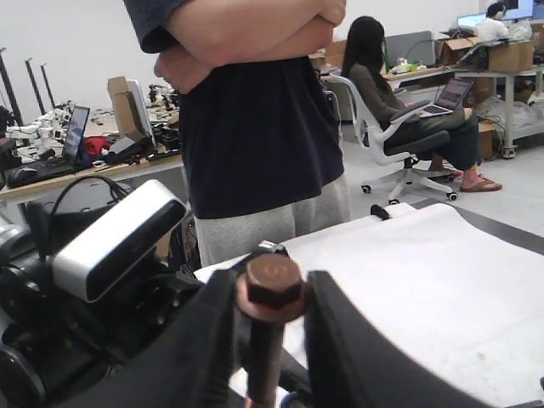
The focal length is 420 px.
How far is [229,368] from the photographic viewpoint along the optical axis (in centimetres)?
10.6

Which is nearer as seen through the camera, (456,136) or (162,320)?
(162,320)

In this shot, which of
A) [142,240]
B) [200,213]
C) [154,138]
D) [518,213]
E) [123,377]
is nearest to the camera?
[123,377]

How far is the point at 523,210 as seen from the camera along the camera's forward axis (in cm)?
244.9

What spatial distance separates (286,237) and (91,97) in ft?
11.886

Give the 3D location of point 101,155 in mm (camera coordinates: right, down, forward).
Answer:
(-732, -130, 1796)

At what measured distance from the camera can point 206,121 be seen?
774 mm

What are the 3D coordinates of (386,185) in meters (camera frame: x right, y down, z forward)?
(0.866, 0.003, 3.146)

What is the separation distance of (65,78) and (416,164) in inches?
122.52

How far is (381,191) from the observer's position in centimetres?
305.1

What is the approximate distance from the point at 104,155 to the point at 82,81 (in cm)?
245.0

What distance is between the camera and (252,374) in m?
0.114

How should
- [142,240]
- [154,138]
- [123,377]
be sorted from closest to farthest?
[123,377], [142,240], [154,138]

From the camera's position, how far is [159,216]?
0.781 ft

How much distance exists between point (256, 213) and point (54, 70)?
364.4cm

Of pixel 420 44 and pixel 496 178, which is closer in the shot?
pixel 496 178

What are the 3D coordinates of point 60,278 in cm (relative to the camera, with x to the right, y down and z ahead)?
(-10.9, 4.8, 21.7)

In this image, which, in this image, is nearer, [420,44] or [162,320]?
[162,320]

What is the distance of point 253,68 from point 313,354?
69.1 cm

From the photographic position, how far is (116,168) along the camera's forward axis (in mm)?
1695

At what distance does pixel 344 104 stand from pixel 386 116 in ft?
3.382

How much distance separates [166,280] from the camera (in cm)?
27.5

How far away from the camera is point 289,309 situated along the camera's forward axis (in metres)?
0.101
